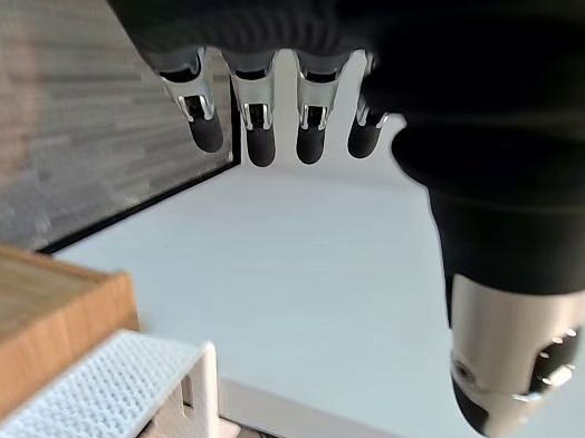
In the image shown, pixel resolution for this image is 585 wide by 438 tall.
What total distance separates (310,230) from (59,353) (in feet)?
2.04

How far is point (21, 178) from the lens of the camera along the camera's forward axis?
2.472 ft

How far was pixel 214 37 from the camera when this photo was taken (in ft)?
0.25

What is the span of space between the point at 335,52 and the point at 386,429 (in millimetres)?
462

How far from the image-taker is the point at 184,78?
0.412 feet

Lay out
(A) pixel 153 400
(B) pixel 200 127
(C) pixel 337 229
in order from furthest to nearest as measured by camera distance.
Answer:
(C) pixel 337 229
(A) pixel 153 400
(B) pixel 200 127

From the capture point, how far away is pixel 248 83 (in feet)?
0.47

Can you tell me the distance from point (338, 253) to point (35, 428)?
0.60m

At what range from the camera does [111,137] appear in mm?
931

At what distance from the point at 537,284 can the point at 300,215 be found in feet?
3.09

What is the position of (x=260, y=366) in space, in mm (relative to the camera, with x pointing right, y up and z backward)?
(-46, -217, -508)

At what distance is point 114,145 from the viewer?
0.94 metres

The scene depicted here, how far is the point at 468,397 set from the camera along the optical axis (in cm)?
9.3

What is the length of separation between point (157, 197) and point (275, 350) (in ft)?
2.44

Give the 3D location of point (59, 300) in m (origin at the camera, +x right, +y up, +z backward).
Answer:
(-0.267, -0.094, -0.413)

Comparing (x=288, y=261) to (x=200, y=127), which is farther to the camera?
(x=288, y=261)

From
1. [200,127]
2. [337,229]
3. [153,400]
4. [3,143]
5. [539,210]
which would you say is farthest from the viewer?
[337,229]

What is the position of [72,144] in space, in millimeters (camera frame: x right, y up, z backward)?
(-507, 172, -843)

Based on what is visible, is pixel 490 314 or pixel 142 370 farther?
pixel 142 370

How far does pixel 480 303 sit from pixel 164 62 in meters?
0.11

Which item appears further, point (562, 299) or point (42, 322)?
point (42, 322)

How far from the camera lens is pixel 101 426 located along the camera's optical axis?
346 mm

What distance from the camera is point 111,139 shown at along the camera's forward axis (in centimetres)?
93.3
